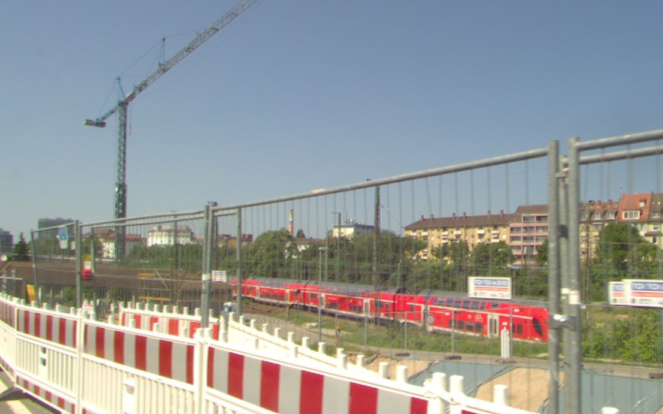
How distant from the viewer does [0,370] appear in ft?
28.4

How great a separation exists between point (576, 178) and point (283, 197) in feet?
7.28

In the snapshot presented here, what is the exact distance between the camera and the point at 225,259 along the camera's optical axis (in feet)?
16.2

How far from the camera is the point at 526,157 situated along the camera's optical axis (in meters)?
2.41

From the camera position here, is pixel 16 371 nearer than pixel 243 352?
No

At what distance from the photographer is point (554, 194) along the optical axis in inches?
86.6

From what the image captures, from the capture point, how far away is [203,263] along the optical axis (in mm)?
5011

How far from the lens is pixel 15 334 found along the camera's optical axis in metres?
7.12

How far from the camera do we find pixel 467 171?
8.90 ft

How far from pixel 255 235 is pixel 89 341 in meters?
2.11

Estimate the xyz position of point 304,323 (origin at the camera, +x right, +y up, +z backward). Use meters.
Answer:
(-2.98, -12.44, -64.90)

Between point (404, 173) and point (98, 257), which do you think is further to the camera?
point (98, 257)

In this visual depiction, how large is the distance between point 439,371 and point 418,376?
835 mm

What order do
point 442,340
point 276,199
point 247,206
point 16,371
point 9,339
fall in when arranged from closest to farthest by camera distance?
point 276,199 → point 247,206 → point 16,371 → point 9,339 → point 442,340

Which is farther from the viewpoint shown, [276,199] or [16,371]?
[16,371]

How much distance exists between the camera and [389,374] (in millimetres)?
22841

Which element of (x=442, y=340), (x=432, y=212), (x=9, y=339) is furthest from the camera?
(x=442, y=340)

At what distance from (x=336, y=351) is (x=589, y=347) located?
11389mm

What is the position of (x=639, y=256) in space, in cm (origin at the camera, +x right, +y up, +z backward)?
(112, -17, -205)

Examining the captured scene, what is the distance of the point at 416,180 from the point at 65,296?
687 centimetres

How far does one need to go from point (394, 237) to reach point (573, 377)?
1479 cm

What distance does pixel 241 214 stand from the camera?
5217 mm

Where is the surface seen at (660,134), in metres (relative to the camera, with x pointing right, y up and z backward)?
(1.14, 0.24, -1.97)
